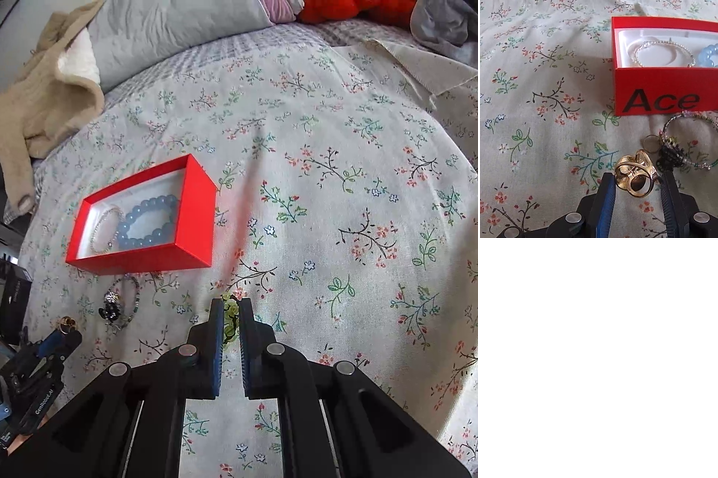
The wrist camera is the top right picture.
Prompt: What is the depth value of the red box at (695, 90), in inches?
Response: 6.5

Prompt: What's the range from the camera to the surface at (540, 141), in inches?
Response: 7.1

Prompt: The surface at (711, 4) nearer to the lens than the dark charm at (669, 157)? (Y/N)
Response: N

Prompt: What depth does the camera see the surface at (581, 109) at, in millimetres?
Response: 200

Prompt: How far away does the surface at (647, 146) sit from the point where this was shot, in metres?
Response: 0.175

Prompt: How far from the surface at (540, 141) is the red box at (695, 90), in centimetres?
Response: 14.5

